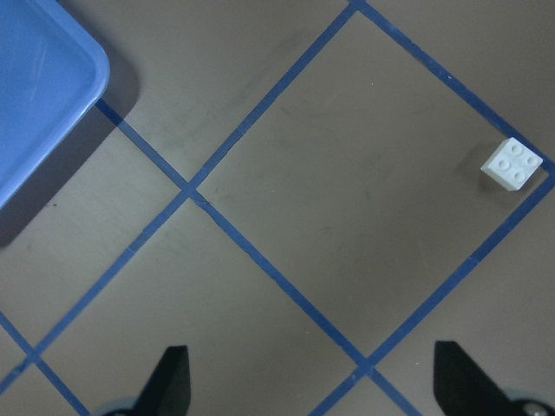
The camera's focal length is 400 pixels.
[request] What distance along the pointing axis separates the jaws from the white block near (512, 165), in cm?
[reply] Roughly 18.5 cm.
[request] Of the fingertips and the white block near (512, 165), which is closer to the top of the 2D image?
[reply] The white block near (512, 165).
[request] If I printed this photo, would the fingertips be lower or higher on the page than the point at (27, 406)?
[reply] Higher.
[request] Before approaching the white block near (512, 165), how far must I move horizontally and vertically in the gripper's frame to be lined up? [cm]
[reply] Right by 18.1 cm, up by 7.4 cm.
